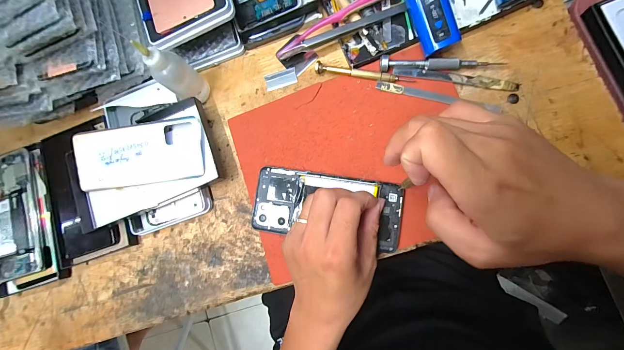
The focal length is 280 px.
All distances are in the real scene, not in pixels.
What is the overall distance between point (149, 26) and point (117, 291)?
12.24 inches

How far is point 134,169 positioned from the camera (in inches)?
13.13

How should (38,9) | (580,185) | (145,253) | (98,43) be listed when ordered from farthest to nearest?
(145,253), (98,43), (38,9), (580,185)

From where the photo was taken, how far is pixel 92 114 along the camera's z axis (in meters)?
0.371

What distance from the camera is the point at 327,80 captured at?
1.071ft

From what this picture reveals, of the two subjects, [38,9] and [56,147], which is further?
[56,147]

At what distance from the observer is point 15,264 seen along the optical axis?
34.2cm

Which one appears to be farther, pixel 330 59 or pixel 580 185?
pixel 330 59

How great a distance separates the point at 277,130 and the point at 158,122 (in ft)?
0.446

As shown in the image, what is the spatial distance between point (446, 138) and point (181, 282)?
32.3 cm

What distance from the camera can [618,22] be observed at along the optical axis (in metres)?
0.293

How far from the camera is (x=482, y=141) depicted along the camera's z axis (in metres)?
0.171

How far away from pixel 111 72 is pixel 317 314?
1.100 ft

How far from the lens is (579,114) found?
0.282m

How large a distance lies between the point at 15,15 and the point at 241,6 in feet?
0.656

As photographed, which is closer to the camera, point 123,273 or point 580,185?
point 580,185

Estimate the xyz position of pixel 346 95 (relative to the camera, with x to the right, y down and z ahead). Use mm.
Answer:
(39, -91, 319)

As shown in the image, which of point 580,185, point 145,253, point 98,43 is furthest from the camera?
point 145,253

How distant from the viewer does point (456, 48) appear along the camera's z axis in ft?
1.017

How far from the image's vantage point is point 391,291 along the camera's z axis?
41.6 centimetres

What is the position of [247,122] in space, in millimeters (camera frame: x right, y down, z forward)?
(-78, -64, 338)

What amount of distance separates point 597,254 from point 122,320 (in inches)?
17.88

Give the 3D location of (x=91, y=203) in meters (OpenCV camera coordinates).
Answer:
(-0.265, 0.035, 0.337)
